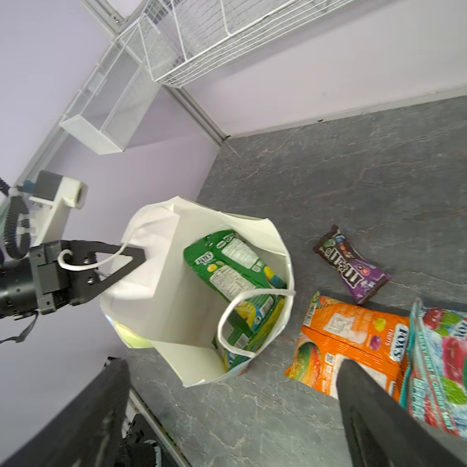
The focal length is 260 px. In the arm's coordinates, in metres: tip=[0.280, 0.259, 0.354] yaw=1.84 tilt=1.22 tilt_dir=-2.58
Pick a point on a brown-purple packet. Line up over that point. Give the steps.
Brown-purple packet: at (364, 278)
Spot straight below the gripper: (410, 423)
Gap right in the picture ≈ 0.003 m
Gap up in the picture ≈ 0.164 m
Picture right, in the arm's axes = (cos(yaw), sin(yaw)) = (cos(1.84), sin(1.84)) = (-0.266, 0.964)
Picture up, in the arm's axes = (-sin(yaw), cos(yaw)) = (-0.964, -0.266)
Move = gap right × picture right + gap up × picture up = 0.003 × (-0.266, 0.964) + 0.164 × (-0.964, -0.266) = (-0.159, -0.041) m
New position = tip + move = (0.280, 0.259) + (-0.159, -0.041) = (0.121, 0.218) m
Distance to move = √((-0.159)² + (-0.041)²) = 0.164 m
Lined up already (within 0.02 m)? 0.164 ≥ 0.02, so no
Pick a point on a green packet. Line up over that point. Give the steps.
Green packet: at (221, 258)
Spot straight below the gripper: (410, 423)
Gap right in the picture ≈ -0.125 m
Gap up in the picture ≈ 0.158 m
Picture right, in the arm's axes = (cos(yaw), sin(yaw)) = (cos(1.84), sin(1.84)) = (-0.266, 0.964)
Picture up, in the arm's axes = (-sin(yaw), cos(yaw)) = (-0.964, -0.266)
Move = gap right × picture right + gap up × picture up = -0.125 × (-0.266, 0.964) + 0.158 × (-0.964, -0.266) = (-0.119, -0.163) m
New position = tip + move = (0.280, 0.259) + (-0.119, -0.163) = (0.161, 0.096) m
Distance to move = √((-0.119)² + (-0.163)²) = 0.202 m
Lined up already (within 0.02 m)? 0.202 ≥ 0.02, so no
